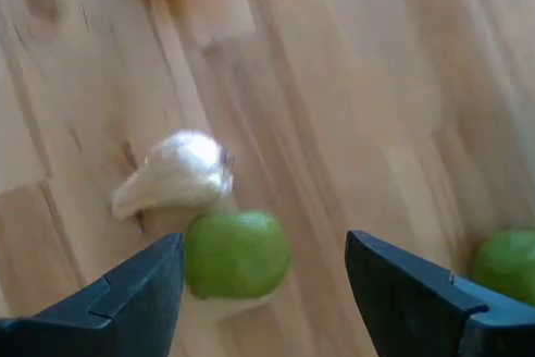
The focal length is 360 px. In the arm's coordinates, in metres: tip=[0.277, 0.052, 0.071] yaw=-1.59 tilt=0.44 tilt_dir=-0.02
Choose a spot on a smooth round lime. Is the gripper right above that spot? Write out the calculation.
Smooth round lime: at (235, 245)
Where the gripper would land: (262, 236)
Gap right in the image ≈ -0.012 m
Gap up in the image ≈ -0.003 m
Image right, in the arm's axes = (cos(yaw), sin(yaw)) = (cos(-1.59), sin(-1.59)) = (-0.019, -1.000)
Image up, in the arm's axes = (-sin(yaw), cos(yaw)) = (1.000, -0.019)
Move = gap right * image right + gap up * image up = -0.012 * (-0.019, -1.000) + (-0.003) * (1.000, -0.019) = (-0.003, 0.012) m
Goal = tip + move = (0.277, 0.052) + (-0.003, 0.012) = (0.274, 0.064) m
Distance to move = sqrt((-0.003)^2 + 0.012^2) = 0.012 m
Lined up (within 0.02 m)? 0.012 < 0.02, so yes
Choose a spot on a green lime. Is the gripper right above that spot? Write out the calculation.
Green lime: at (527, 260)
Where the gripper would land: (262, 236)
Gap right in the image ≈ 0.124 m
Gap up in the image ≈ -0.012 m
Image right, in the arm's axes = (cos(yaw), sin(yaw)) = (cos(-1.59), sin(-1.59)) = (-0.019, -1.000)
Image up, in the arm's axes = (-sin(yaw), cos(yaw)) = (1.000, -0.019)
Move = gap right * image right + gap up * image up = 0.124 * (-0.019, -1.000) + (-0.012) * (1.000, -0.019) = (-0.014, -0.124) m
Goal = tip + move = (0.277, 0.052) + (-0.014, -0.124) = (0.263, -0.072) m
Distance to move = sqrt((-0.014)^2 + (-0.124)^2) = 0.125 m
Lined up (within 0.02 m)? 0.125 >= 0.02, so no
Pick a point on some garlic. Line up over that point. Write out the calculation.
Garlic: at (184, 179)
Where the gripper would land: (262, 236)
Gap right in the image ≈ -0.034 m
Gap up in the image ≈ 0.025 m
Image right, in the arm's axes = (cos(yaw), sin(yaw)) = (cos(-1.59), sin(-1.59)) = (-0.019, -1.000)
Image up, in the arm's axes = (-sin(yaw), cos(yaw)) = (1.000, -0.019)
Move = gap right * image right + gap up * image up = -0.034 * (-0.019, -1.000) + 0.025 * (1.000, -0.019) = (0.026, 0.034) m
Goal = tip + move = (0.277, 0.052) + (0.026, 0.034) = (0.303, 0.086) m
Distance to move = sqrt(0.026^2 + 0.034^2) = 0.043 m
Lined up to begin with (within 0.02 m)? 0.043 >= 0.02, so no
